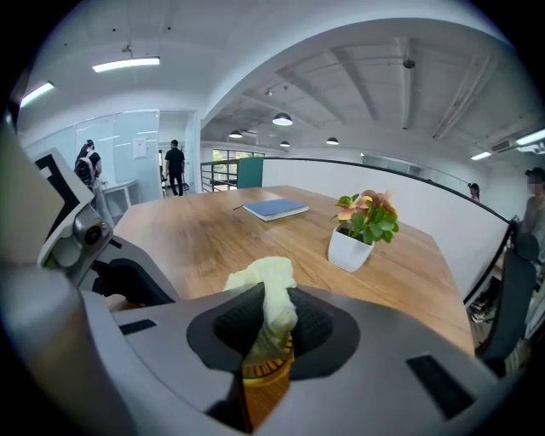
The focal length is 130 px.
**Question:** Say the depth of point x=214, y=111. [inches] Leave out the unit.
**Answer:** 87.9

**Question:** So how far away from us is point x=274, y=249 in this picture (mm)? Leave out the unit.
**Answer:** 251

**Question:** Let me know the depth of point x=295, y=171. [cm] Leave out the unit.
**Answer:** 94.1

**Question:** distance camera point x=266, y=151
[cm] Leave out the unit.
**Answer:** 530.3

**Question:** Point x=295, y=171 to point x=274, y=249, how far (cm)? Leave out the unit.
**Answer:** 82.6

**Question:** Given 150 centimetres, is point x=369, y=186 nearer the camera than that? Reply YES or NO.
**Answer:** YES

